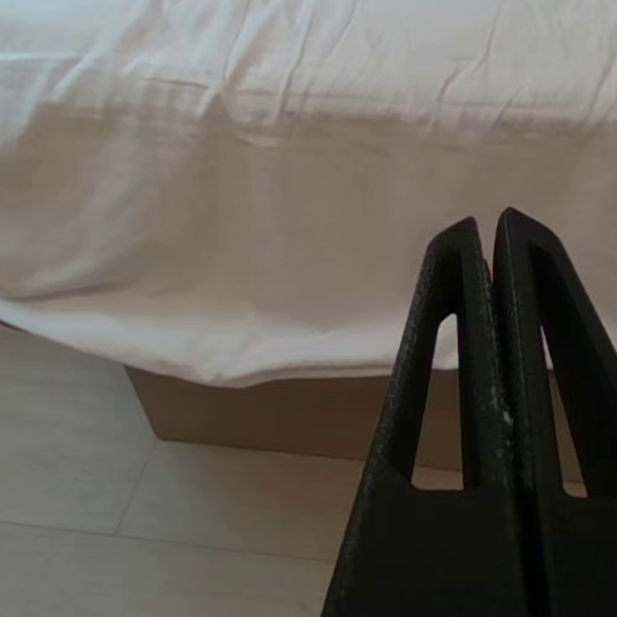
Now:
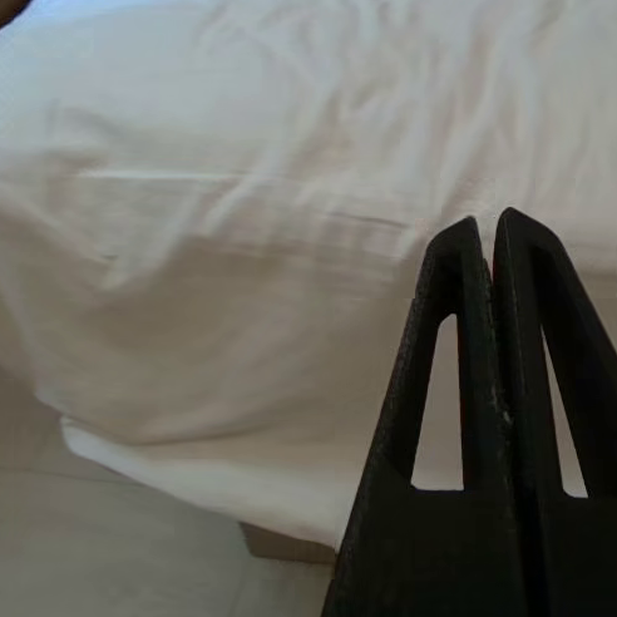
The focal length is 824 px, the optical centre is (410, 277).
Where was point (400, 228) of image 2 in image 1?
[202, 89]
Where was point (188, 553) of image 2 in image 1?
[103, 438]
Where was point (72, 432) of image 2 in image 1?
out of view
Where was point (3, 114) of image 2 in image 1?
out of view
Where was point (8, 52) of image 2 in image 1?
out of view
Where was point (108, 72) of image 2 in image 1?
out of view
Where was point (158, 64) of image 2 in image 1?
out of view
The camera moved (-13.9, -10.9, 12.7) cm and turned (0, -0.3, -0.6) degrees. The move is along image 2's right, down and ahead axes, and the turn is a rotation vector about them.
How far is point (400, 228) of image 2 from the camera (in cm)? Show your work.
In image 1: (202, 89)
Lens distortion: small
Corrected for the turn = (202, 89) rotated by (0, 0.3, 0.6) degrees = (209, 87)
Parallax in x = 209 - 400 = -191 px
Pixels from centre = 209 - 410 = -201 px
Depth = (focal length · move right - pixels from centre · move ahead) / parallax = (824 · (-13.9) - (-201) · 12.7) / (-191) = (-11453.6 - (-2552.7)) / (-191) = -8900.9 / (-191) = 46.6 cm
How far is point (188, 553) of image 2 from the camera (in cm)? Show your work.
In image 1: (103, 438)
Lens distortion: small
Corrected for the turn = (103, 438) rotated by (0, 0.3, 0.6) degrees = (106, 434)
Parallax in y = 434 - 553 = -119 px
Pixels from centre = 434 - 277 = 157 px
Depth = (focal length · move down - pixels from centre · move ahead) / parallax = (824 · (-10.9) - 157 · 12.7) / (-119) = (-8981.6 - 1993.9) / (-119) = -10975.5 / (-119) = 92.2 cm
